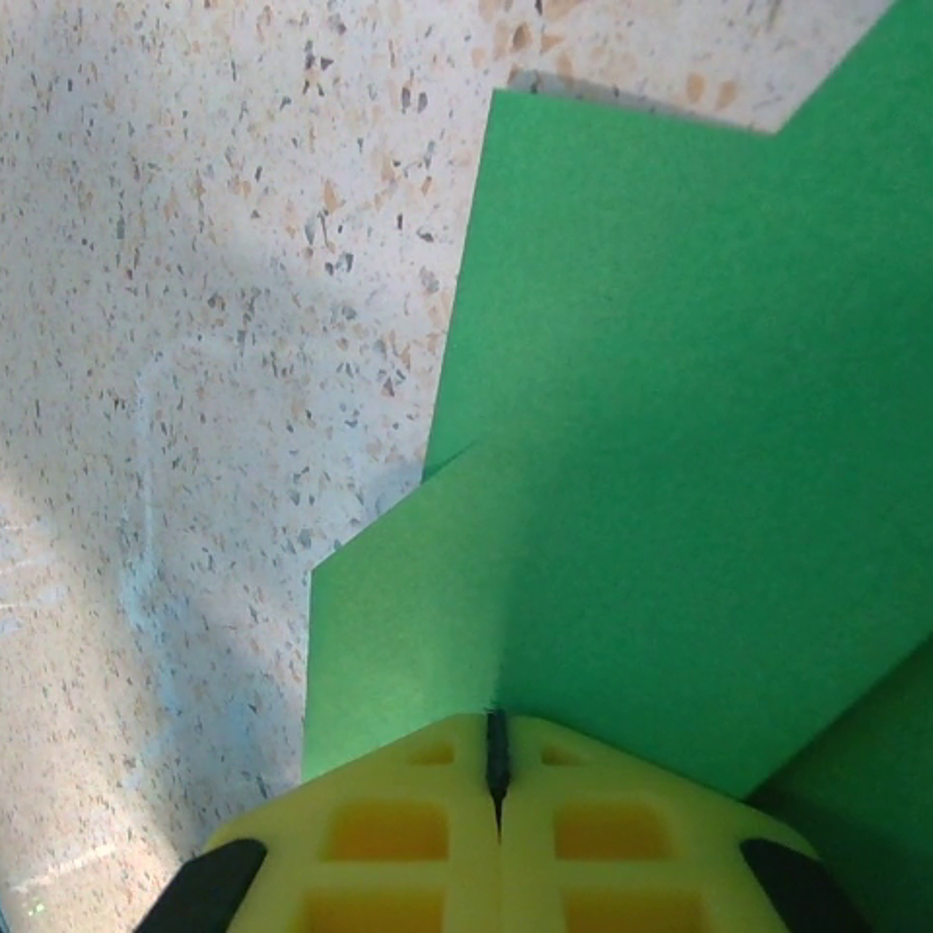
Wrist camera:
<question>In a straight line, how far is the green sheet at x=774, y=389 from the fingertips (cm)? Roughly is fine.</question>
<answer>6cm</answer>
